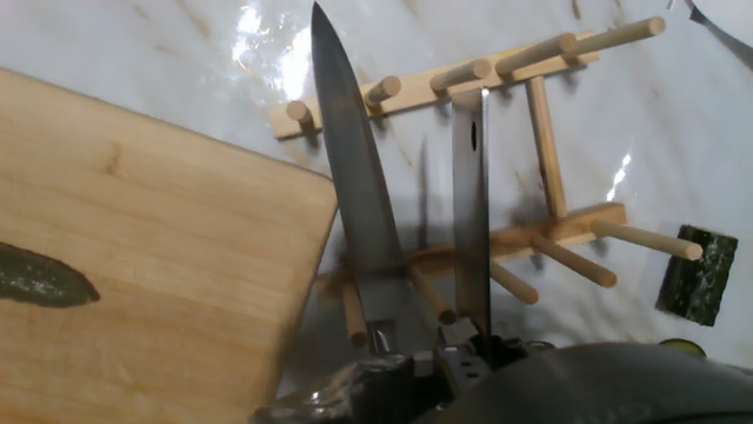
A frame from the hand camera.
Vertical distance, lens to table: 0.349 metres.
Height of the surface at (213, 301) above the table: 0.017 metres.
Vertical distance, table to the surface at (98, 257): 0.017 metres.
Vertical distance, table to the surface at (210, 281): 0.017 metres.
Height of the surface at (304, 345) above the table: 0.000 metres.
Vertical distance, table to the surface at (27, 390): 0.017 metres.
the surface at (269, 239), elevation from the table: 0.018 metres.
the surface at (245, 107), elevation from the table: 0.000 metres.
